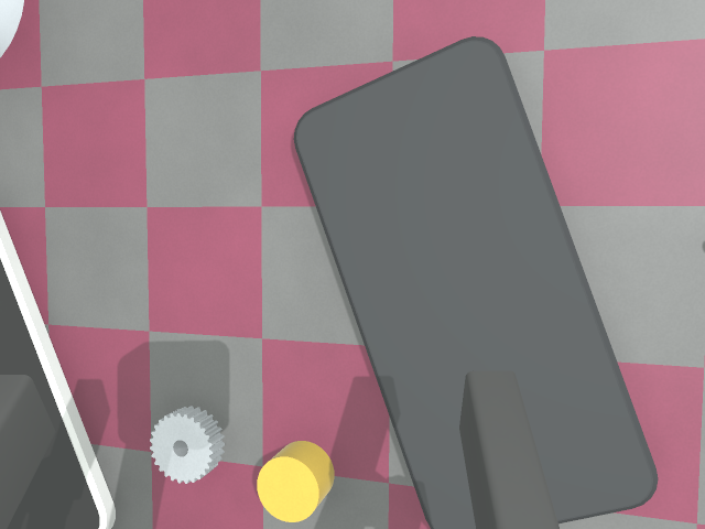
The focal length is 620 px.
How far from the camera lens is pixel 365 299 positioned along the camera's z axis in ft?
0.646

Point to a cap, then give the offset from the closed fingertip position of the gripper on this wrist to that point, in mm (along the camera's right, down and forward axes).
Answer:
(295, 481), offset (1, 43, 79)

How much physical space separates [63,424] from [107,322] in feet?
0.139

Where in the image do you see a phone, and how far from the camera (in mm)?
[469, 279], 187 mm

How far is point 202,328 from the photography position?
0.224 m

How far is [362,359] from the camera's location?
20.7 cm

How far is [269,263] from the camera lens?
0.215 m

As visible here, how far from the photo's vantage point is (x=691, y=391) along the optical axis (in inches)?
7.03

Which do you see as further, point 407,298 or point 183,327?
point 183,327

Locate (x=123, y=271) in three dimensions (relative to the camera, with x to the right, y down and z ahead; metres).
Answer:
(-0.086, 0.003, 0.233)

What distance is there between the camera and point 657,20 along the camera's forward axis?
0.175 meters

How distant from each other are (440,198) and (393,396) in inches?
2.51

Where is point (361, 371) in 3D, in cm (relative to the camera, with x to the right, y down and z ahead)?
(0.3, 3.6, 20.8)

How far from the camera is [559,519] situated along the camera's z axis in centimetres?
18.4

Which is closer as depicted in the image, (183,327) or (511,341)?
(511,341)

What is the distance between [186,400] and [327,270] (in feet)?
0.244

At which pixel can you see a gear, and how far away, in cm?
(186,444), 22.8 cm

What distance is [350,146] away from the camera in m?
0.195

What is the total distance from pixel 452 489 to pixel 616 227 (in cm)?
9.4

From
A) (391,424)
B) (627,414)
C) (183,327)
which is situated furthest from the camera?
(183,327)
